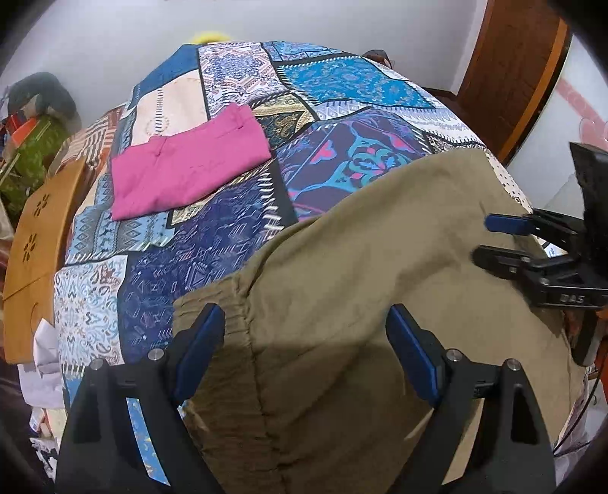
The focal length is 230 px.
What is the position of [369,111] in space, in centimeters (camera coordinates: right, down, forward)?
(8.6, -17.9, 26.8)

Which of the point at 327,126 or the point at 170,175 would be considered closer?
the point at 327,126

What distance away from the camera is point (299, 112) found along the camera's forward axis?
0.293 m

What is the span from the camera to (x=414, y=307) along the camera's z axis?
0.381 feet

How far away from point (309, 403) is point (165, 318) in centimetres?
16.4

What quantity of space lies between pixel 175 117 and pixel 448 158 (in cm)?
46.3

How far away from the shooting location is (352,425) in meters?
0.083

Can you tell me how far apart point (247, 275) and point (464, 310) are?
0.130 meters

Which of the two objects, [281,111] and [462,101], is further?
[462,101]

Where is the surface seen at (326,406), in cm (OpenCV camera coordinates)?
(1.0, 7.4, 8.9)

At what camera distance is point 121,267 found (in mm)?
210

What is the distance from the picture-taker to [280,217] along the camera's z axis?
179 mm

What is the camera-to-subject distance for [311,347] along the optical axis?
0.100 metres

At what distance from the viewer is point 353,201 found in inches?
5.92

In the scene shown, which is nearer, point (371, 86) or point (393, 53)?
point (371, 86)

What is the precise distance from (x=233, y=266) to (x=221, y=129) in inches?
10.57

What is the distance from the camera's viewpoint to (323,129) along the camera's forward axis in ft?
0.788
